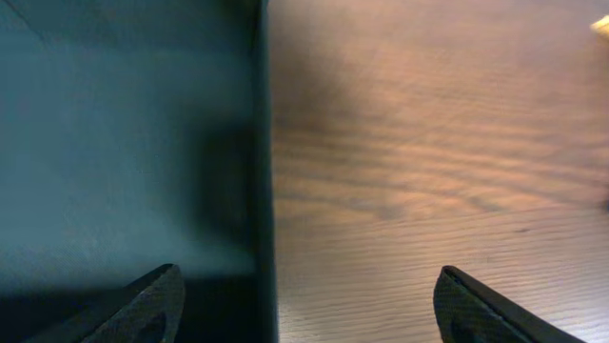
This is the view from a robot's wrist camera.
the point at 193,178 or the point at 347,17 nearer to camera The point at 193,178.
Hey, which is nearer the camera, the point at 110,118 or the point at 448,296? The point at 448,296.
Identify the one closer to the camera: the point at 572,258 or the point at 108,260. The point at 108,260.
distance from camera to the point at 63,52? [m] 0.180 m.
